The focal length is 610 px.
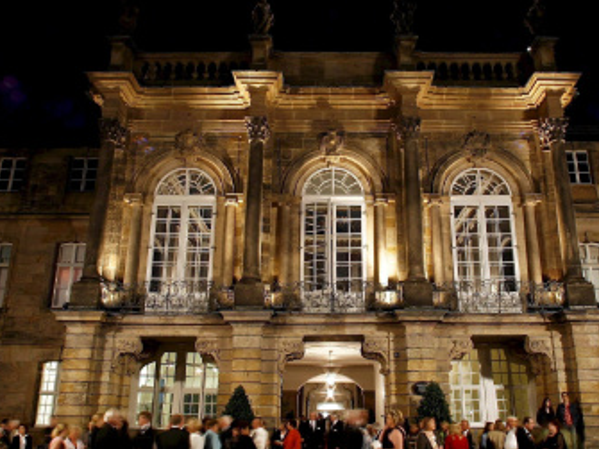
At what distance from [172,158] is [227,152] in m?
1.77

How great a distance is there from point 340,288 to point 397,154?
458cm

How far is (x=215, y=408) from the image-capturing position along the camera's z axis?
1843cm

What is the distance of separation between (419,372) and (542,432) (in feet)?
11.1

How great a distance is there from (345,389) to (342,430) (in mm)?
14107

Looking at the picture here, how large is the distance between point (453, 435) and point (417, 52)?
12.1 m

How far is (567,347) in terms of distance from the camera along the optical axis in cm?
1648

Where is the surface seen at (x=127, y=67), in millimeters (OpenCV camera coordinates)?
(-5382, -4977, 19450)

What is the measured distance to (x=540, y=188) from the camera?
18.4m

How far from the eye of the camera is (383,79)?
62.7 feet

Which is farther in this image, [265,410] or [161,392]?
[161,392]

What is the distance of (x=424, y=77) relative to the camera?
18.2m

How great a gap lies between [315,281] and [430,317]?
143 inches

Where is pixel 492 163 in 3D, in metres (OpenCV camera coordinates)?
(6.16, -1.94, 18.99)

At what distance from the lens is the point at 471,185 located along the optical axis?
19.0m

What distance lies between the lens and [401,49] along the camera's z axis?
1890cm

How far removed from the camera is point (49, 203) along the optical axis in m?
22.3

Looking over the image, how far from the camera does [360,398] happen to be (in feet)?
96.2

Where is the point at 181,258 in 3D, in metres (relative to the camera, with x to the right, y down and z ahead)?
(-3.52, 1.01, 18.50)
